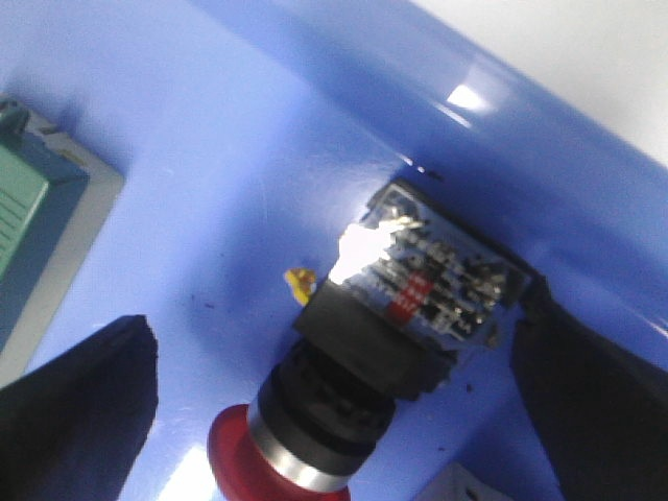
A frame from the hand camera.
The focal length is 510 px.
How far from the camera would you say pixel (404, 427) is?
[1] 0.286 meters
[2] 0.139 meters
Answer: 2
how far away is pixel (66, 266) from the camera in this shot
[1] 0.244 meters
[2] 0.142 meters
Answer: 2
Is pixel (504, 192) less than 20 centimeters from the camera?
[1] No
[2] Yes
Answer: 2
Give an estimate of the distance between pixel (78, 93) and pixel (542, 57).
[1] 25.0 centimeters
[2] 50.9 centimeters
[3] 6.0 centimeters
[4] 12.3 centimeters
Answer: 4
